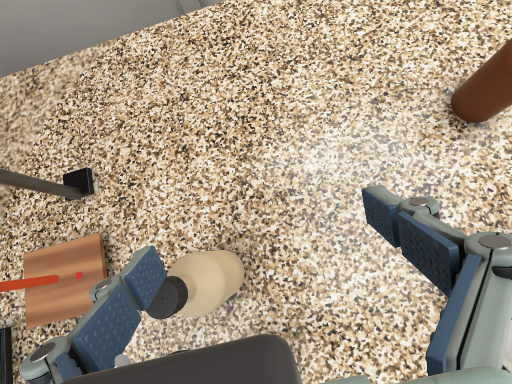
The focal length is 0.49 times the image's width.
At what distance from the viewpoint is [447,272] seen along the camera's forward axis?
0.095 metres

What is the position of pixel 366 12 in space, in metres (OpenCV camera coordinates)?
(0.198, -0.321, 0.462)

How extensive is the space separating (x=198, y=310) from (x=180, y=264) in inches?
2.00

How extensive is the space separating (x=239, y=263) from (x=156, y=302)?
0.178m

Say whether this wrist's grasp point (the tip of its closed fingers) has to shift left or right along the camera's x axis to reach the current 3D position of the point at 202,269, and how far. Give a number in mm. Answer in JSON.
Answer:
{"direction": "left", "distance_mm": 58}

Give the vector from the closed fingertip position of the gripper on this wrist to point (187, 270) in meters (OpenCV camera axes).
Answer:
(-0.073, 0.053, 0.096)

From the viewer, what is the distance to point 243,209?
42.1 cm

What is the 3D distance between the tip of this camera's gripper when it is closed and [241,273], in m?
0.222

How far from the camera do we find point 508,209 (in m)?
0.369

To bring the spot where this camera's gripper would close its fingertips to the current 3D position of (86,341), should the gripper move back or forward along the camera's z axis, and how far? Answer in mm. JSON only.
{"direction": "back", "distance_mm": 66}

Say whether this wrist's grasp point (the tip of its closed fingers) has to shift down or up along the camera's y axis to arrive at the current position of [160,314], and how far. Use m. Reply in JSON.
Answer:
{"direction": "down", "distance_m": 0.071}

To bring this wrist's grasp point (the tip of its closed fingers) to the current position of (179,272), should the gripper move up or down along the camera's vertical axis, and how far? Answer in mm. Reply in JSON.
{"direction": "down", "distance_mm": 55}

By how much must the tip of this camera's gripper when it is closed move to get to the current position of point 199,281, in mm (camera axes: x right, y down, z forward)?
(-59, 63, 90)

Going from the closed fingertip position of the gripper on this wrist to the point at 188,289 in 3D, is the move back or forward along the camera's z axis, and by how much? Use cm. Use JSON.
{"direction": "forward", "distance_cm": 6.7}

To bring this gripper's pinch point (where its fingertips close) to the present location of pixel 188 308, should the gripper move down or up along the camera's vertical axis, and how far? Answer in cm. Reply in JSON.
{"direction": "down", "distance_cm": 9.1}

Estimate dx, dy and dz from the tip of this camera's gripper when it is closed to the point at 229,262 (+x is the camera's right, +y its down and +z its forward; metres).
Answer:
(-0.036, 0.063, 0.161)

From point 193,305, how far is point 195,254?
0.176 feet

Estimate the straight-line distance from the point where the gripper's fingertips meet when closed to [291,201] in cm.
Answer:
24.9

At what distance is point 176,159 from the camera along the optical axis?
455 millimetres

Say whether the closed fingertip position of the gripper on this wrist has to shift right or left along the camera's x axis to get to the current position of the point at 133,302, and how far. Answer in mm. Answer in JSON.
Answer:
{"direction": "left", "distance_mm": 71}
